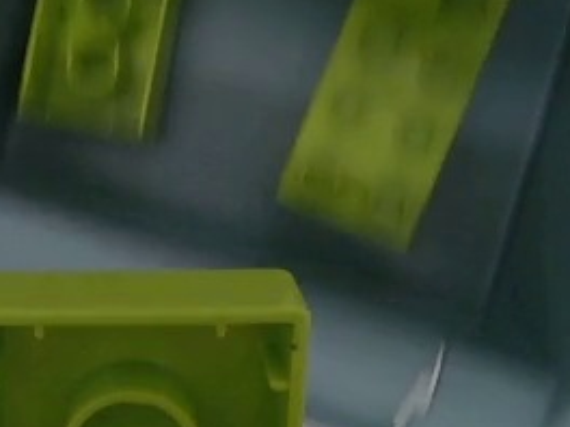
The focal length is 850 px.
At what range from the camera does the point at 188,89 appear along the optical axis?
217mm

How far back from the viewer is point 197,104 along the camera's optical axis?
21.7 cm

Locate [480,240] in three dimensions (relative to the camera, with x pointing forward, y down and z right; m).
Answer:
(0.216, 0.006, 0.045)

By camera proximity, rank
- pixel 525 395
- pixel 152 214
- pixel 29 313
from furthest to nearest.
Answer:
pixel 152 214, pixel 525 395, pixel 29 313

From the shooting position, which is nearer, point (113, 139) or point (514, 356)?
point (514, 356)

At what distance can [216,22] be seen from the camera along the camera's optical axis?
0.217m

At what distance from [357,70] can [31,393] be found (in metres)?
0.136

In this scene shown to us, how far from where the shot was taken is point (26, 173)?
19.9 centimetres

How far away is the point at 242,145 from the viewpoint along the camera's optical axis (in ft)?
0.713

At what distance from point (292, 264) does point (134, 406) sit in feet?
0.429

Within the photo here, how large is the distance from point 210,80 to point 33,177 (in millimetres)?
52

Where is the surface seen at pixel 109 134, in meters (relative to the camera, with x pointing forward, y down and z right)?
(0.217, -0.020, -0.046)

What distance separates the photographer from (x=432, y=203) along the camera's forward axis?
0.217 m

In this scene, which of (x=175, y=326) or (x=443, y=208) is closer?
(x=175, y=326)

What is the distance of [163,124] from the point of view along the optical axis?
0.217m

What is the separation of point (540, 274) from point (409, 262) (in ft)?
0.110

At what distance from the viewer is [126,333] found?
7.7 cm

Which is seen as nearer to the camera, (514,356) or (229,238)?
(514,356)

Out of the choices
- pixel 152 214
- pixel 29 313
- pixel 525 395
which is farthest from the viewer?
pixel 152 214

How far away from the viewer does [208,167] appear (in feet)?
0.713

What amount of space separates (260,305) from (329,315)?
0.085m

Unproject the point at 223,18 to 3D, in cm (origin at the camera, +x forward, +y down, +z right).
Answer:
(21.7, -5.0, -1.6)
